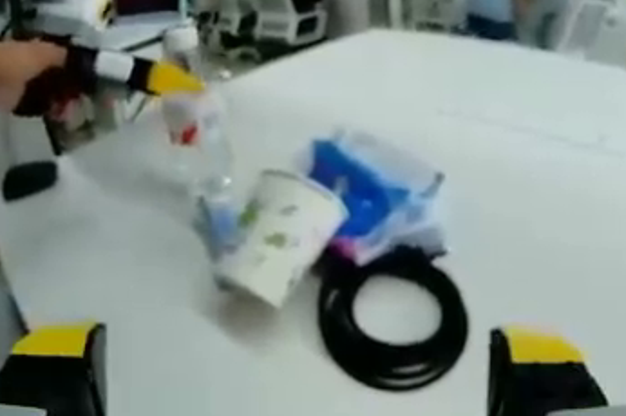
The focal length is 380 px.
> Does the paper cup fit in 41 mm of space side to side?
no
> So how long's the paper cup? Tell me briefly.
around 83 mm
